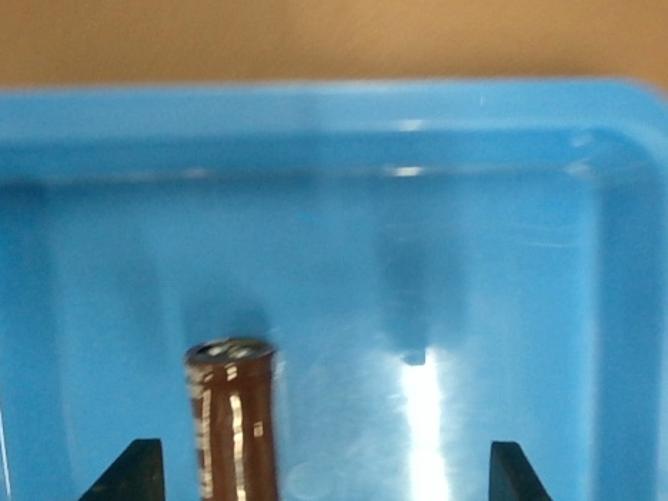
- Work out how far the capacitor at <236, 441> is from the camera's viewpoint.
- The capacitor at <236, 441> has a depth from the camera of 17.1 cm.
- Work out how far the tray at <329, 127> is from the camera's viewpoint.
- The tray at <329, 127> has a depth from the camera of 15.9 cm.
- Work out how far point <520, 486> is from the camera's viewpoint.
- Point <520, 486> has a depth from the camera of 12.2 cm.
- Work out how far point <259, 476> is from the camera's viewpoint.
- Point <259, 476> has a depth from the camera of 17.5 cm.
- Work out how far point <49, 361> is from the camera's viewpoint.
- Point <49, 361> has a depth from the camera of 19.5 cm.
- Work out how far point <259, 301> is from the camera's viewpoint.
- Point <259, 301> has a depth from the camera of 19.5 cm.
